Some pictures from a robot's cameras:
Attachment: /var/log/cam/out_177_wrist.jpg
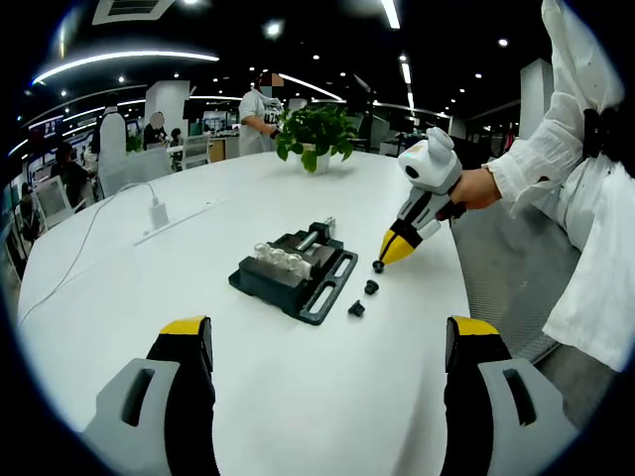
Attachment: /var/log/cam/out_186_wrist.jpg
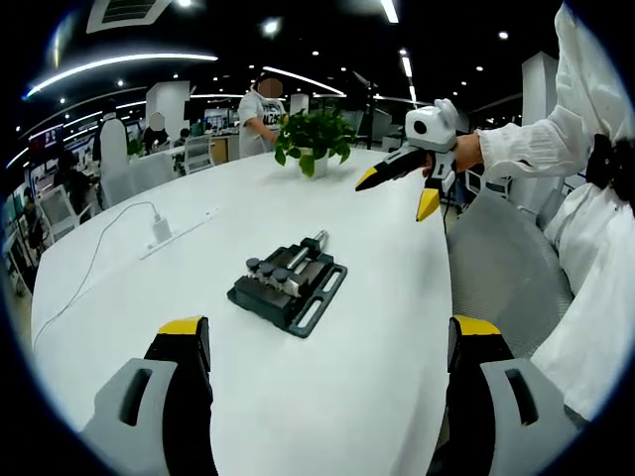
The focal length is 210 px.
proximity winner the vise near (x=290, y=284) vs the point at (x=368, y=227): the vise near (x=290, y=284)
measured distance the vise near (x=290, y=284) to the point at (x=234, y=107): 669.4 cm
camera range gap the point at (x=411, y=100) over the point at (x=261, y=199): 395.1 cm
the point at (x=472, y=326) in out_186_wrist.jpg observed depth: 7.5 cm
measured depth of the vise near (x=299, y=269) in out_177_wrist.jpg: 22.9 cm
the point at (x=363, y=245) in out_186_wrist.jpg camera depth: 42.4 cm
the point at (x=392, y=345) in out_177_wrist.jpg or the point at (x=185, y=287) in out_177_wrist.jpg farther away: the point at (x=185, y=287) in out_177_wrist.jpg
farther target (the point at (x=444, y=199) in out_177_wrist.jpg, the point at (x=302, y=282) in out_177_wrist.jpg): the point at (x=444, y=199) in out_177_wrist.jpg
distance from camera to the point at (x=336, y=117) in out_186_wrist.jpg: 75.4 cm
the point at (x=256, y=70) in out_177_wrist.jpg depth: 396.6 cm
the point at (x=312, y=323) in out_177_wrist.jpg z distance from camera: 21.0 cm
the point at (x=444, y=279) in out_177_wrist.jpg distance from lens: 29.4 cm
